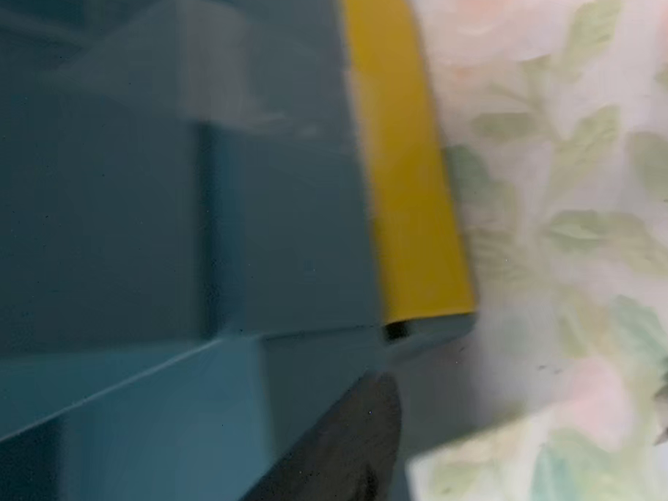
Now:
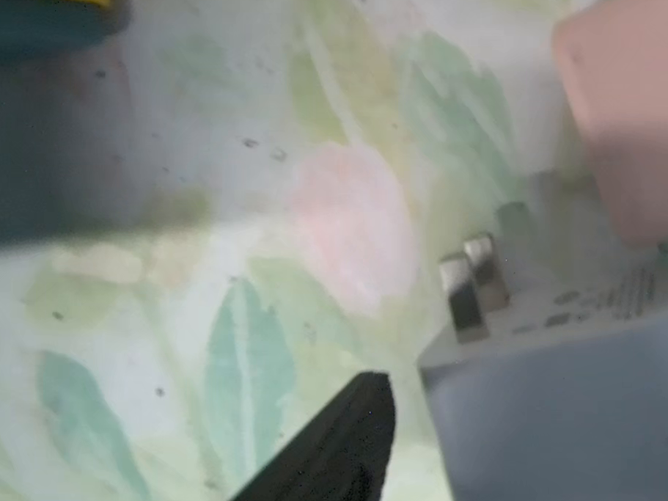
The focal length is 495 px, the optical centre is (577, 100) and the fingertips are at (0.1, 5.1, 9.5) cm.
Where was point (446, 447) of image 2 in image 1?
out of view
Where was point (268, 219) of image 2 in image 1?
[556, 406]
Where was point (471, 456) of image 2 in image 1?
out of view
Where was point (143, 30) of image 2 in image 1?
[484, 321]
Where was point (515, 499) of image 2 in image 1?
out of view
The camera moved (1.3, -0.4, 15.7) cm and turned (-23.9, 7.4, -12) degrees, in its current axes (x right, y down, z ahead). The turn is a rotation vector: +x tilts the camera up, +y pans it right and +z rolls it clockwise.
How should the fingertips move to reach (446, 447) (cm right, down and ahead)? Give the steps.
In image 1: out of view, so can't triangulate
Depth by eye ≈ 8.6 cm
Right of the camera ≈ -2.3 cm
Down from the camera ≈ 5.6 cm
From the fingertips = (right, down, depth) - fingertips = (-2.3, 5.6, 8.6) - (0.1, 5.1, 9.5) = (-2.4, 0.5, -0.9) cm
Between the fingers? maybe
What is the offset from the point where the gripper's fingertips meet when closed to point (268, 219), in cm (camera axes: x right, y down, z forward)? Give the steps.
In image 1: (556, 406)
Lens distortion: small
With the camera's turn undone = (556, 406) rotated by (23.9, -7.4, 12) degrees = (463, 157)
Disparity in x = 463 - 268 = 195 px
Pixels from centre = 463 - 577 = -114 px
Depth = (focal length * move right - pixels from centre * move ahead) / disparity = (495 * 1.3 - (-114) * 15.7) / 195 = (643.5 - (-1789.8)) / 195 = 2433.3 / 195 = 12.5 cm
Right of the camera ≈ -7.8 cm
Down from the camera ≈ 2.8 cm
From the fingertips = (right, down, depth) - fingertips = (-7.8, 2.8, 12.5) - (0.1, 5.1, 9.5) = (-7.9, -2.3, 3.0) cm
Between the fingers? no
